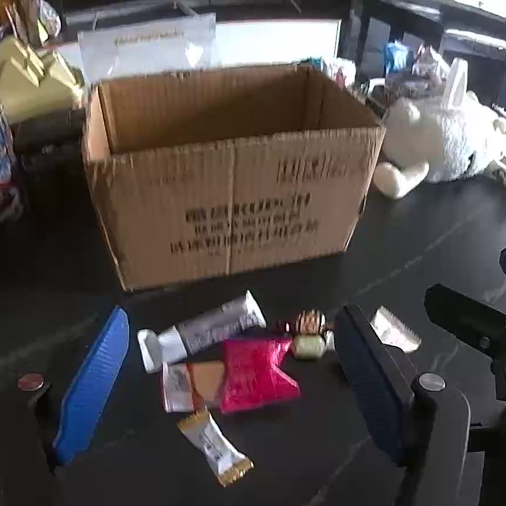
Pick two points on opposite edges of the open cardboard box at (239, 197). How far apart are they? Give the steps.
Actual size: about 20.6 cm
Edge pixels: (222, 69), (250, 271)
Apparent size = sqrt((250 - 222)^2 + (271 - 69)^2) = 204 px
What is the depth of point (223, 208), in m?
0.281
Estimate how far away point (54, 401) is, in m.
0.067
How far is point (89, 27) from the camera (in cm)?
128.6
